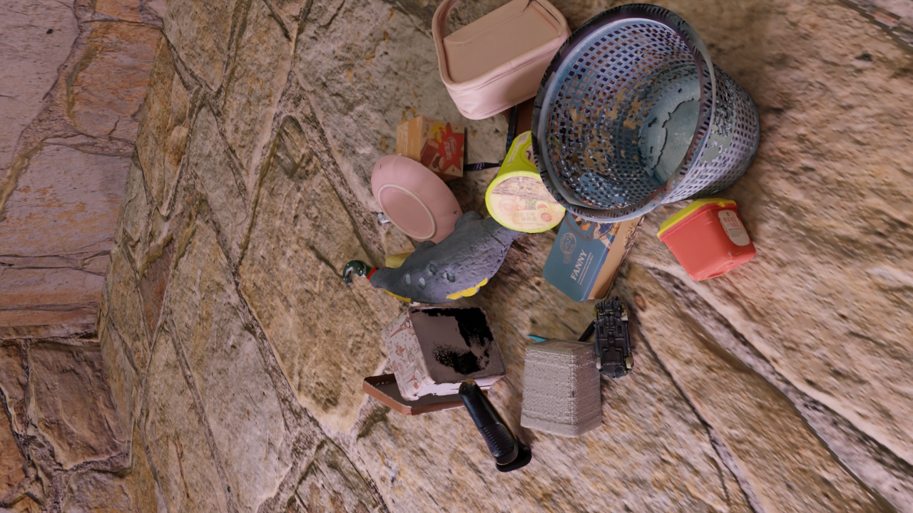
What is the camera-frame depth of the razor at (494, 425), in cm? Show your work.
Edges: (471, 380), (517, 469)
Real size across the view ≈ 15.3 cm
Size in pixels = √((517 − 471)² + (469 − 380)²) = 100 px
Focal length ≈ 650 px
Distance from the camera = focal length × real size ÷ size in pixels = 650 × 15.3 ÷ 100 = 99.5 cm
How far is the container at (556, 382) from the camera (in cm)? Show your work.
Edges: (562, 340), (562, 436)
Real size across the view ≈ 13.4 cm
Size in pixels = 436 − 340 = 96 px
Distance from the camera = focal length × real size ÷ size in pixels = 650 × 13.4 ÷ 96 = 90.7 cm
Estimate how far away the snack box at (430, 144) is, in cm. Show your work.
Edges: (395, 148), (465, 148)
Real size across the view ≈ 12.2 cm
Size in pixels = 465 − 395 = 70 px
Distance from the camera = focal length × real size ÷ size in pixels = 650 × 12.2 ÷ 70 = 113.3 cm
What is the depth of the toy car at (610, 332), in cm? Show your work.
Edges: (608, 298), (617, 378)
Real size across the view ≈ 10.8 cm
Size in pixels = √((617 − 608)² + (378 − 298)²) = 81 px
Distance from the camera = focal length × real size ÷ size in pixels = 650 × 10.8 ÷ 81 = 86.7 cm
